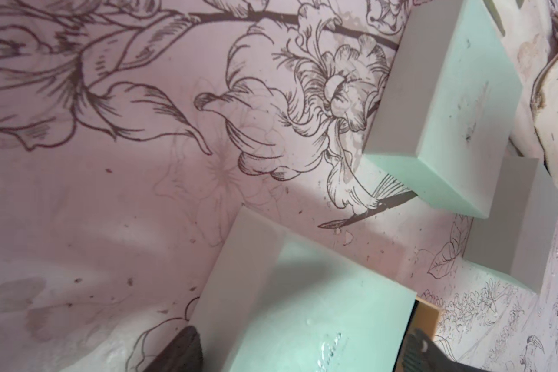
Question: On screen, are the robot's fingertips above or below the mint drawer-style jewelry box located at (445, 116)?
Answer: In the shot, the robot's fingertips are below the mint drawer-style jewelry box located at (445, 116).

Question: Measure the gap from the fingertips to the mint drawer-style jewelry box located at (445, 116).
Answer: Looks like 12.0 cm.

